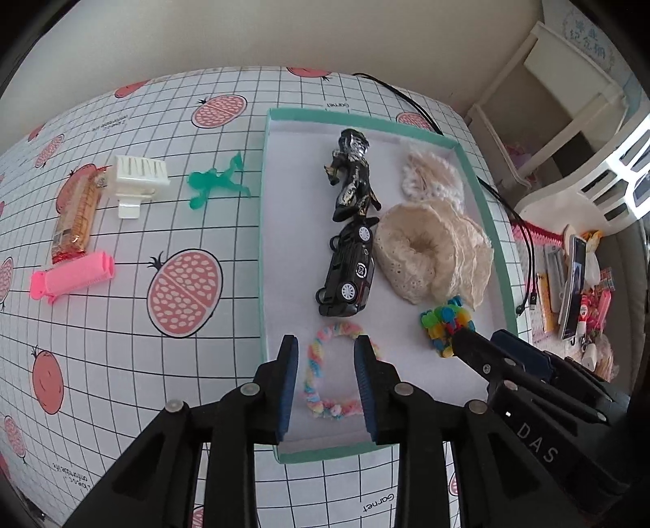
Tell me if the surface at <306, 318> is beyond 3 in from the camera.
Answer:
Yep
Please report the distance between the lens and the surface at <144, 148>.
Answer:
19.1 cm
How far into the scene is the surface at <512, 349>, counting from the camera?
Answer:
12.9 cm
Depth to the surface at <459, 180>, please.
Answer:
21.7 cm
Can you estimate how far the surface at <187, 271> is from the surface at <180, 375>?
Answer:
7.9 cm
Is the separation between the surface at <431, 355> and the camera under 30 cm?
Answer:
Yep
